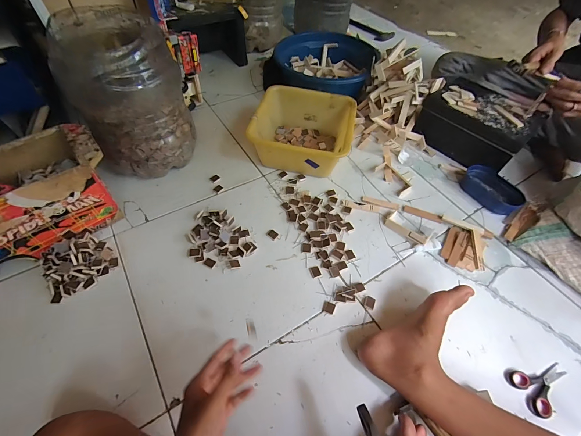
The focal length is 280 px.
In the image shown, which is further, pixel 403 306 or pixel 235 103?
pixel 235 103

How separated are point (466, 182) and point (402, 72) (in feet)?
1.201

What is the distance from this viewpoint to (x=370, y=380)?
499mm

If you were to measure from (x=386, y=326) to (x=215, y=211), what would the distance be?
0.460 metres

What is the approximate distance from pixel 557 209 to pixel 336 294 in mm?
614

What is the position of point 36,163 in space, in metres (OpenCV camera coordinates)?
(-0.555, -0.120, 0.611)

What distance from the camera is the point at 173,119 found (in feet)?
2.148

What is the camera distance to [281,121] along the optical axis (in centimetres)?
88.9

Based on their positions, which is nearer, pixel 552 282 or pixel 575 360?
pixel 575 360

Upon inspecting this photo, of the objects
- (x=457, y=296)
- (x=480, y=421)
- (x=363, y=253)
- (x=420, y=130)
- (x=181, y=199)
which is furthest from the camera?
(x=420, y=130)

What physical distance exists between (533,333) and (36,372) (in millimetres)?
943

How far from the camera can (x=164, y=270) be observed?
1.961 ft

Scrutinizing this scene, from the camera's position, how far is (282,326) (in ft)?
1.815

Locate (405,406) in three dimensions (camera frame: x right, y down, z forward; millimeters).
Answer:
(196, 320, 474)

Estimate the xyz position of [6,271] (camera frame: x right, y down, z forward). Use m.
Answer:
(-0.579, 0.108, 0.569)

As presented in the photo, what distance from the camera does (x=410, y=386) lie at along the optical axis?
44.5 centimetres

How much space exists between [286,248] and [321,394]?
29.5 centimetres

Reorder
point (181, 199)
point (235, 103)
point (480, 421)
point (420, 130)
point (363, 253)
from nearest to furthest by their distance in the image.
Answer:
point (480, 421), point (363, 253), point (181, 199), point (420, 130), point (235, 103)

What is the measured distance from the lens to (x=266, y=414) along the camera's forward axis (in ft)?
1.531

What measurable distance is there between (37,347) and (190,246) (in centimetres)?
31.9

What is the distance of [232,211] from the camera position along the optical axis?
70.2cm

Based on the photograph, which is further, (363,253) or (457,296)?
(363,253)

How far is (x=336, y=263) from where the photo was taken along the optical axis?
0.630 metres
